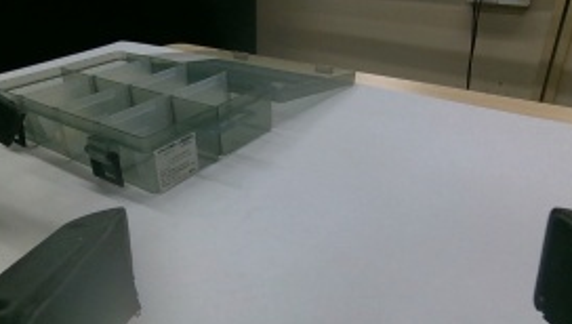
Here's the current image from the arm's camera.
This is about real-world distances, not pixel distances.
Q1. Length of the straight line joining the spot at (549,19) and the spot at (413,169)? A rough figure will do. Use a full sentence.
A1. As the crow flies, the spot at (549,19) to the spot at (413,169) is 124 cm.

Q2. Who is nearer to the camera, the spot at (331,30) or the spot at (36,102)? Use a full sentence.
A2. Of the spot at (331,30) and the spot at (36,102), the lower depth value goes to the spot at (36,102).

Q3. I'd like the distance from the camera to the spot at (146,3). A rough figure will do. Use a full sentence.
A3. The estimated depth of the spot at (146,3) from the camera is 115 cm.

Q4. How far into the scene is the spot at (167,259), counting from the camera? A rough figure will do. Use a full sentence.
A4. In this image, the depth of the spot at (167,259) is roughly 24 cm.

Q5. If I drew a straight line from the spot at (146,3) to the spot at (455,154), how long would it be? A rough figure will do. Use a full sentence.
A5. The real-world distance between the spot at (146,3) and the spot at (455,154) is approximately 102 cm.

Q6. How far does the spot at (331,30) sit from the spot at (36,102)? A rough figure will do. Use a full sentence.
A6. The straight-line distance between the spot at (36,102) and the spot at (331,30) is 144 cm.

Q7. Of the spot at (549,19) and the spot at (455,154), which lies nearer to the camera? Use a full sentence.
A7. Depth-wise, of the spot at (549,19) and the spot at (455,154), the nearer is the spot at (455,154).

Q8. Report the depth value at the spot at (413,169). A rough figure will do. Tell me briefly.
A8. The spot at (413,169) sits 31 cm from the camera.

